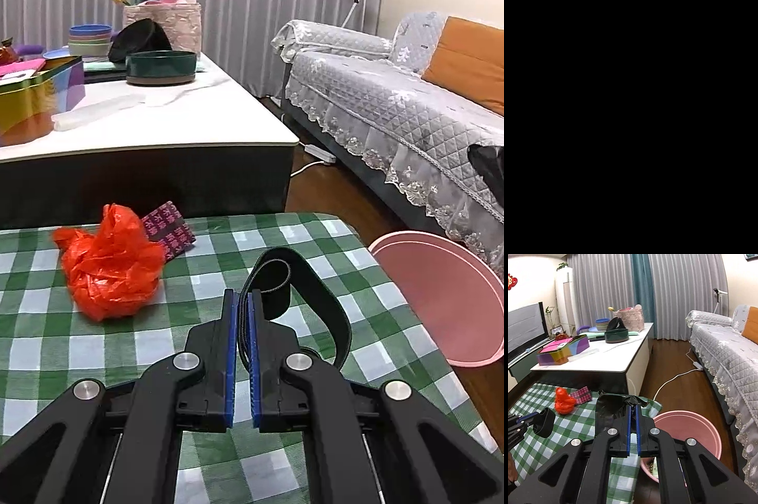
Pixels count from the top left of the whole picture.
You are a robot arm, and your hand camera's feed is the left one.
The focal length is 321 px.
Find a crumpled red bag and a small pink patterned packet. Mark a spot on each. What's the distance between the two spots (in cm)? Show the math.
Crumpled red bag: pixel (111, 267), depth ≈ 23.2 cm
Small pink patterned packet: pixel (170, 229), depth ≈ 32.4 cm
Difference in the image plane ≈ 3.9 cm
Depth difference = 32.4 - 23.2 = 9.2 cm
Distance = √(difference in the image plane² + depth difference²) = √(3.9² + 9.2²) = 10.0 cm
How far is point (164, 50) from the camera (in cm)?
62.5
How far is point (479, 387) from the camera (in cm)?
46.9
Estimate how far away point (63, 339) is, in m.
0.223
